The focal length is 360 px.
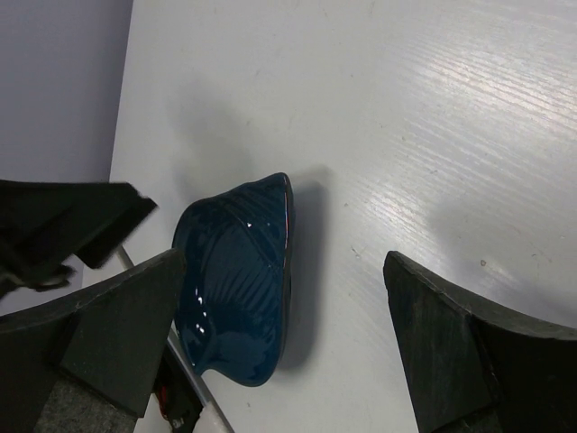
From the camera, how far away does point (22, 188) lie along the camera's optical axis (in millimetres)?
224

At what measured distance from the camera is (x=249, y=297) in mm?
241

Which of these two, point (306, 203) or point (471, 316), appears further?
point (306, 203)

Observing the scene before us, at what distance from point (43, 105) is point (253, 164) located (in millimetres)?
382

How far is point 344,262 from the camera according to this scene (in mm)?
230

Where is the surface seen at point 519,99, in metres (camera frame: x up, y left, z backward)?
(0.050, -0.098, -0.154)

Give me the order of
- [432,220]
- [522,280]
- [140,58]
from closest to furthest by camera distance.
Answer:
[522,280] → [432,220] → [140,58]

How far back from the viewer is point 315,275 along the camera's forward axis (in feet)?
0.817

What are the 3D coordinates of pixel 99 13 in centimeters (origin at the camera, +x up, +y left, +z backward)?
(26.7, 26.1, -46.5)

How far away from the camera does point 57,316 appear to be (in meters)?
0.078

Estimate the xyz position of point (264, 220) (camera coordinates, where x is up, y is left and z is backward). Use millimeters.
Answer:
(-4, 20, -233)

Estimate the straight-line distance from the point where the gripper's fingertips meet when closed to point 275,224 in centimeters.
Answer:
8.0

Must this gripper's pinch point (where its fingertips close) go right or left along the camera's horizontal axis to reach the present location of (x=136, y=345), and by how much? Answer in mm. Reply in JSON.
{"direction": "left", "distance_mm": 43}

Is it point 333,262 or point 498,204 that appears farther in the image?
point 333,262

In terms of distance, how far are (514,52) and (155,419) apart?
1.841 feet

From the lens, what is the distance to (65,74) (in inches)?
18.80

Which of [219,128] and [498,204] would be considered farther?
[219,128]

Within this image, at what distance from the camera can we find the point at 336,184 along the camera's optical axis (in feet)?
0.753

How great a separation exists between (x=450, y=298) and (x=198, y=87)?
12.51 inches

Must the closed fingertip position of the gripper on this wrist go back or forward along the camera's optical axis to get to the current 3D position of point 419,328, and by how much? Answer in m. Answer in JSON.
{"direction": "back", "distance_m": 0.043}

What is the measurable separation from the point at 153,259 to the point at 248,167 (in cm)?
17.6

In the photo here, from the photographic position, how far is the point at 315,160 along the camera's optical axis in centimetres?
24.1

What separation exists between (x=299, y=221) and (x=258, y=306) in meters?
0.066

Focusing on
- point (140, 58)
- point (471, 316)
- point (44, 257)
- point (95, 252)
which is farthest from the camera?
point (140, 58)

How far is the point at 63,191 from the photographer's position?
23.4 cm

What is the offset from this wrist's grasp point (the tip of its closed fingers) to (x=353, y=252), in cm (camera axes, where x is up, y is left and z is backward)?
(-0.5, -4.2, -7.5)

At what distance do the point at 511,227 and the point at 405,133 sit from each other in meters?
0.072
